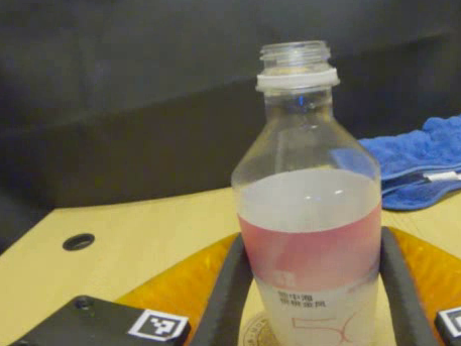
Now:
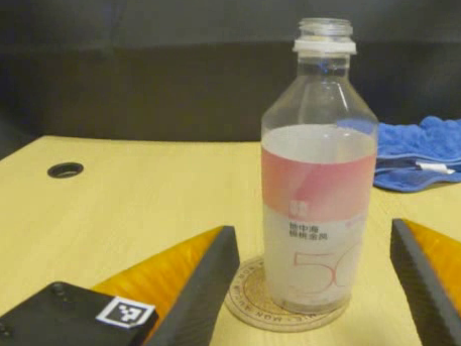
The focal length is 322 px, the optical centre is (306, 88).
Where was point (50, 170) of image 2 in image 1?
[65, 244]
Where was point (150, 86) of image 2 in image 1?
[140, 144]
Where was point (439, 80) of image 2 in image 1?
[433, 77]
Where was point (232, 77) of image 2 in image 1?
[218, 119]
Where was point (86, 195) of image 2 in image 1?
[101, 262]
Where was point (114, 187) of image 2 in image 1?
[126, 250]
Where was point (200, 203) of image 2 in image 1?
hidden
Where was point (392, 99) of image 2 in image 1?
[388, 110]
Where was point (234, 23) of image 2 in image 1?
[205, 65]
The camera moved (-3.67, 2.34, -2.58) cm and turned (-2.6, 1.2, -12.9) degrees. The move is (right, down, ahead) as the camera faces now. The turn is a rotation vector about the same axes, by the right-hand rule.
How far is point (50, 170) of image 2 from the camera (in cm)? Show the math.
Match in image 1: (65, 244)
Lens distortion: too large to triangulate
Estimated depth ≈ 37.5 cm
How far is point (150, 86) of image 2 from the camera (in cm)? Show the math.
Match in image 1: (140, 144)
Lens distortion: too large to triangulate
Estimated depth ≈ 51.7 cm
